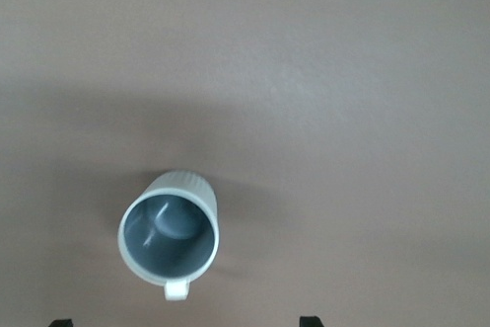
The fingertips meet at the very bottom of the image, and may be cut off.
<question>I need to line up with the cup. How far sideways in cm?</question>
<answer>left by 3.3 centimetres</answer>
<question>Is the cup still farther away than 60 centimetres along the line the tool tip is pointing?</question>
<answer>no</answer>
